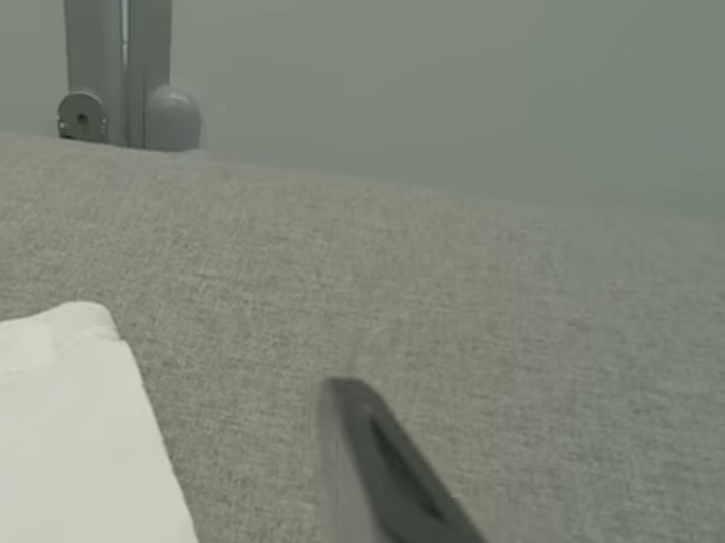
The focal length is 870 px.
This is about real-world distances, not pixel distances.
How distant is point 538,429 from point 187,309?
84mm

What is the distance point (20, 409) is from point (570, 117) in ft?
1.492

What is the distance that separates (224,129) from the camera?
580 millimetres

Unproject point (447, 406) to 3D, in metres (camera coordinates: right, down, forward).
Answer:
(0.018, 0.030, 0.204)

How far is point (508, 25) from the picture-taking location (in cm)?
53.8

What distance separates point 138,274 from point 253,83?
360mm

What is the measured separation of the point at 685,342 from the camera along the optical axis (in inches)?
9.61

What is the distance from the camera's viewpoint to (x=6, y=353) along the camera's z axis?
0.612 ft

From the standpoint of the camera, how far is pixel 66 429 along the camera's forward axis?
17.2cm

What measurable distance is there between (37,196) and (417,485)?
18.6 centimetres

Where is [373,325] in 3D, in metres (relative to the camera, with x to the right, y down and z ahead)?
(0.002, 0.013, 0.222)

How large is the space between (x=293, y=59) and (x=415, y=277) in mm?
338

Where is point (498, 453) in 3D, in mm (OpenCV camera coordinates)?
(28, 39, 196)

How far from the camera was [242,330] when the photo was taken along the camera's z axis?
0.691ft

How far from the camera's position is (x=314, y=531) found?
0.168 m

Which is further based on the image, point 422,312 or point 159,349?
point 422,312

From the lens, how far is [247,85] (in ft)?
1.842

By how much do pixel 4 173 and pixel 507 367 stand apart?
153 mm

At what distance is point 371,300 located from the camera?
0.231 m
